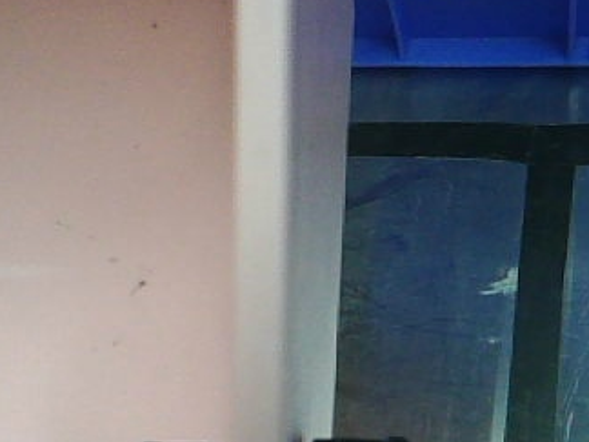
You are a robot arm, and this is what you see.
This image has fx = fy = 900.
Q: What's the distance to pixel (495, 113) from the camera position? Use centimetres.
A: It's roughly 37.7 centimetres from the lens.
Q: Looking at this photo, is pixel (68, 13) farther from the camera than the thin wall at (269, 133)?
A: Yes
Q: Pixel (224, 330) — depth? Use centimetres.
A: It's 19.1 centimetres away.
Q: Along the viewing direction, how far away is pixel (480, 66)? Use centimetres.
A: That's 37.9 centimetres.
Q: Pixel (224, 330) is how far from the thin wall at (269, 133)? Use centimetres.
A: Roughly 10.8 centimetres.
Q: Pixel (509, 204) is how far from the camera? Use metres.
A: Pixel (509, 204) sits about 0.356 metres away.
